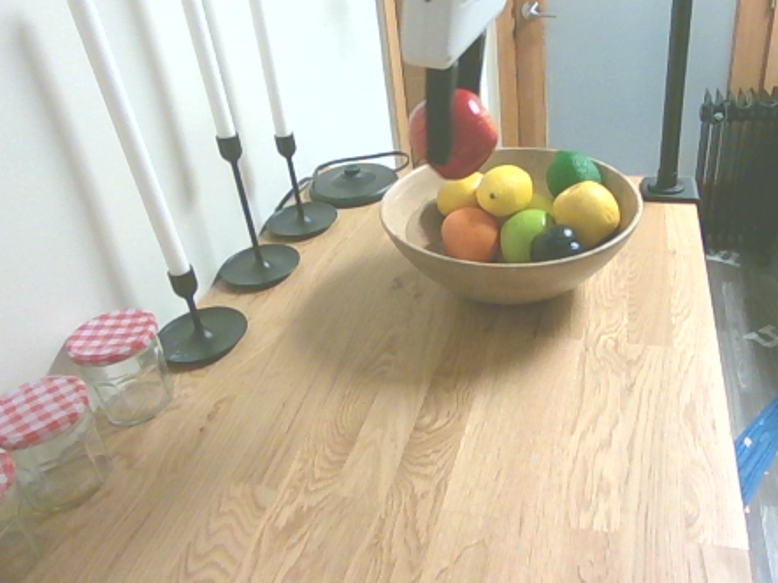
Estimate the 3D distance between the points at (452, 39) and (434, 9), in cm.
2.6
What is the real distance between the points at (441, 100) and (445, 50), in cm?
7.9
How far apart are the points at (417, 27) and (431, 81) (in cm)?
7.5
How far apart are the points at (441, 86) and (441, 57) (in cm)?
6.4
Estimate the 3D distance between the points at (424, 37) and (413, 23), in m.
0.012
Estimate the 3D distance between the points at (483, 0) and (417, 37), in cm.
10.2
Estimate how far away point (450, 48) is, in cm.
49.1
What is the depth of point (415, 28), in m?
0.483
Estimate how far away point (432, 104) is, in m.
0.567
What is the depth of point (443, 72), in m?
0.544
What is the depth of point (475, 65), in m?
0.624
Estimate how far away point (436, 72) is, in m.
0.546
